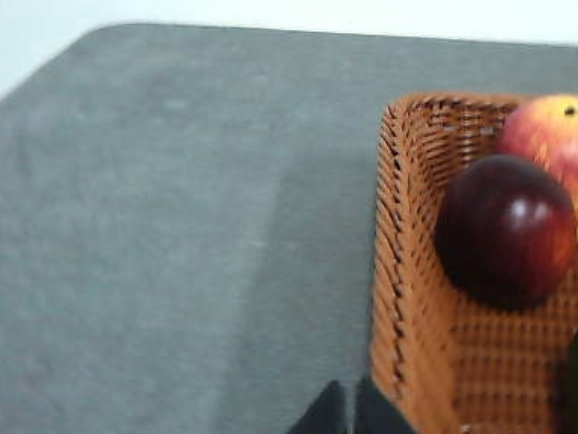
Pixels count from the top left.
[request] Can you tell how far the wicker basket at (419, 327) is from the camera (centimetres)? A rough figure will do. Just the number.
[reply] 24
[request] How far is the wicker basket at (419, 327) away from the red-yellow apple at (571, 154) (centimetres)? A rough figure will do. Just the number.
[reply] 14
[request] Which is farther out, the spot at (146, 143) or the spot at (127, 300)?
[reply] spot at (146, 143)
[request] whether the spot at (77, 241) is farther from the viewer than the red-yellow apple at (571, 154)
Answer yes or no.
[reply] yes
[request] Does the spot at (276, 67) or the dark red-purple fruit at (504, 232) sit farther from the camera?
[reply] spot at (276, 67)
